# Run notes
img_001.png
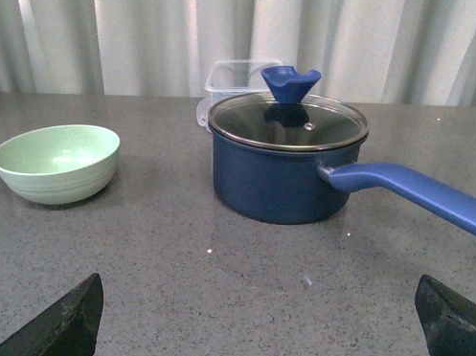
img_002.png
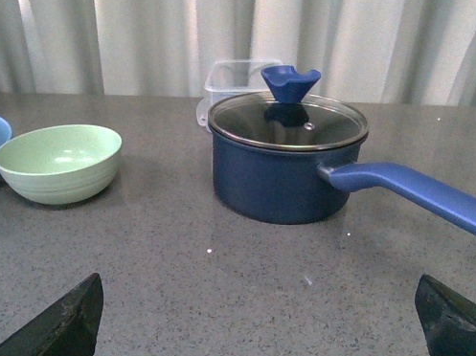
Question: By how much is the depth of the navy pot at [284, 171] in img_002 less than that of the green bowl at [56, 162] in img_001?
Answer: 0.120 metres

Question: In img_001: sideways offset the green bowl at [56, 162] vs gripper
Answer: left 0.214 metres

